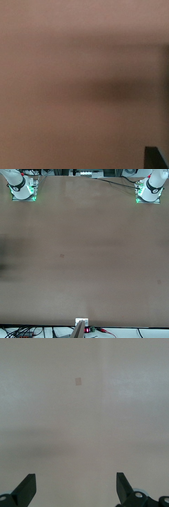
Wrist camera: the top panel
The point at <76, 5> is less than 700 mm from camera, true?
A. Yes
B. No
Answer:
A. Yes
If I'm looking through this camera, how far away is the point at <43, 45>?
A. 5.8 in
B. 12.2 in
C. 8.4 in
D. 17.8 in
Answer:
D. 17.8 in
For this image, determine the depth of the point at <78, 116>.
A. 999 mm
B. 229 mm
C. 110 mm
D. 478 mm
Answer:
D. 478 mm
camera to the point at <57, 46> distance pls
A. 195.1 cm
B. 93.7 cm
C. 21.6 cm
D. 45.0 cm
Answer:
D. 45.0 cm
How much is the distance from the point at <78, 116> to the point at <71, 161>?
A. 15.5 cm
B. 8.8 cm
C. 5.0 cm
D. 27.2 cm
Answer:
B. 8.8 cm
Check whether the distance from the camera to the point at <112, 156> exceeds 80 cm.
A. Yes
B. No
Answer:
B. No
